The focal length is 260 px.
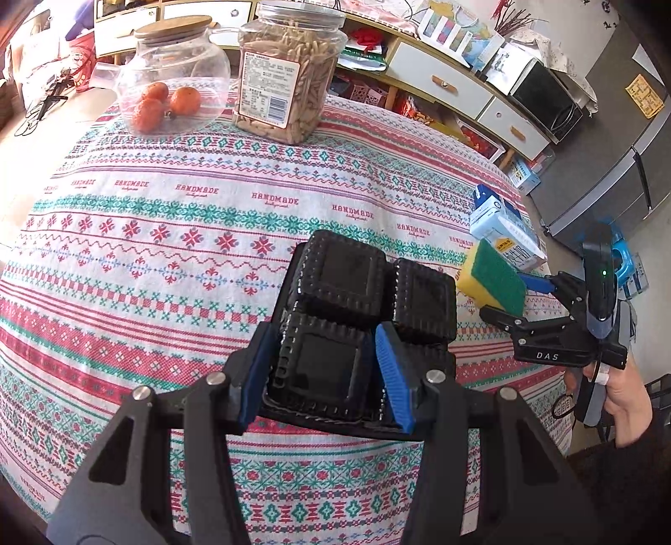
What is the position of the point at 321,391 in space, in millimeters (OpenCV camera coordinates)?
(-1, 53, 98)

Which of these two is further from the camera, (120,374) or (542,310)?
(542,310)

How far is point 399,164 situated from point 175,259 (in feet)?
0.87

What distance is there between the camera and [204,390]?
0.07 metres

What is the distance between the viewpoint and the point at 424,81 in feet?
2.54

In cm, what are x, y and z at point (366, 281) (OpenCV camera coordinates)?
(2.1, 0.9, 13.1)

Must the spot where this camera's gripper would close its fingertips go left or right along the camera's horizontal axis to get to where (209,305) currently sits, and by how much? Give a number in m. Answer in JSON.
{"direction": "left", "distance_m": 0.076}

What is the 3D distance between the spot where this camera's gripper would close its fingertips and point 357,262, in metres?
0.04

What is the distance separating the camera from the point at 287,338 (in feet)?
0.35

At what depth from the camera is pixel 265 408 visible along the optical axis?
9.7 centimetres

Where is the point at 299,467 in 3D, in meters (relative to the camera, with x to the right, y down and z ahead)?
(-0.015, 0.126, 0.122)

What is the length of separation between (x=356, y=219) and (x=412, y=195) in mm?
97

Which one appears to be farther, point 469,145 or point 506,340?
point 469,145

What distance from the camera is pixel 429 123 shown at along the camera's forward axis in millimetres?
882

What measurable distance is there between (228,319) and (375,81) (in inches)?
44.09

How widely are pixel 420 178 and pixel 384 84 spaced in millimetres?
883

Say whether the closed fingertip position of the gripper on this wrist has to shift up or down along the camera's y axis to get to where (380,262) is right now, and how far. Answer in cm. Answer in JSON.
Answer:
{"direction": "up", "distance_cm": 3.6}

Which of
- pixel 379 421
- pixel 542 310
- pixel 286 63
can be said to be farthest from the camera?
pixel 542 310

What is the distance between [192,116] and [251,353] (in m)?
0.28

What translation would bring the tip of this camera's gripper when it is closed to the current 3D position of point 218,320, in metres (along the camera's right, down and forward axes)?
(-0.068, 0.002, 0.024)

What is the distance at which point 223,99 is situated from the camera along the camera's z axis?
9.73 inches

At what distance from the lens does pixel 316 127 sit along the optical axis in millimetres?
277

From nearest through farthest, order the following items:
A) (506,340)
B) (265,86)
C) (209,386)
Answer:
1. (209,386)
2. (265,86)
3. (506,340)

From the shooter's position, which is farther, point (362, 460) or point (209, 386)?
point (362, 460)

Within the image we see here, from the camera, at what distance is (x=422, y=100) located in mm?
889

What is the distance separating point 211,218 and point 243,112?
0.422 ft

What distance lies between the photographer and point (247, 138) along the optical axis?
23.7cm
